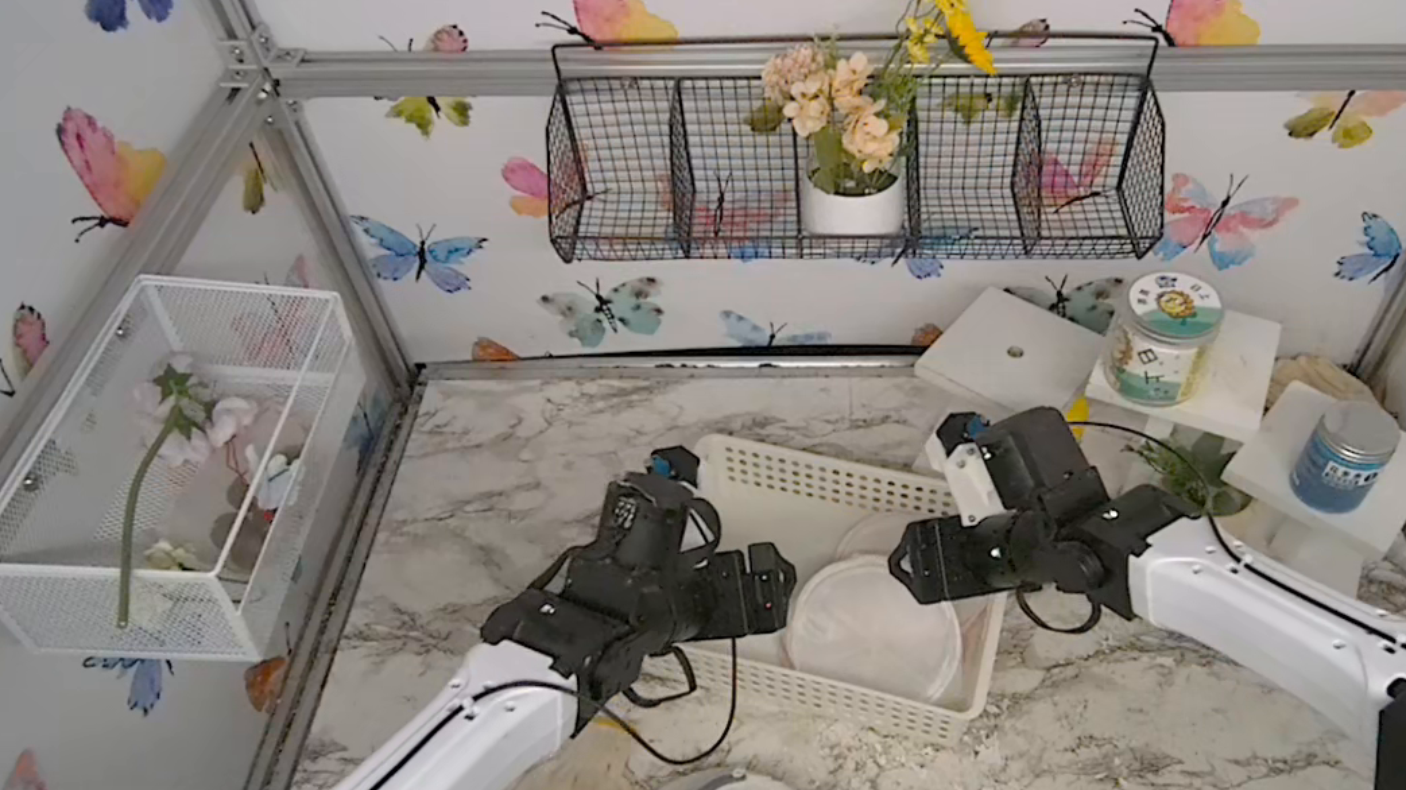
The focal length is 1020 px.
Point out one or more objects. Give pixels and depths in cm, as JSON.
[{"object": "white pot with flowers", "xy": [852, 109], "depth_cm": 82.4}, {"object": "green lidded glass jar", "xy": [1159, 348], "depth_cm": 84.1}, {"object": "blue granule jar", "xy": [1337, 463], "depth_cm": 85.9}, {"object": "pink artificial rose", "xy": [179, 414], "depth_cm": 75.8}]
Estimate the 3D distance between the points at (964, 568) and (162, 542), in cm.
56.6
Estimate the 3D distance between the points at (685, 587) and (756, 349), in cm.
59.5
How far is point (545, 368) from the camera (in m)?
1.277
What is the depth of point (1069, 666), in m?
0.990
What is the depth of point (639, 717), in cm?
95.3
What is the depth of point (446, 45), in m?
0.961
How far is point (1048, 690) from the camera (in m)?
0.972
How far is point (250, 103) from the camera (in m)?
0.932
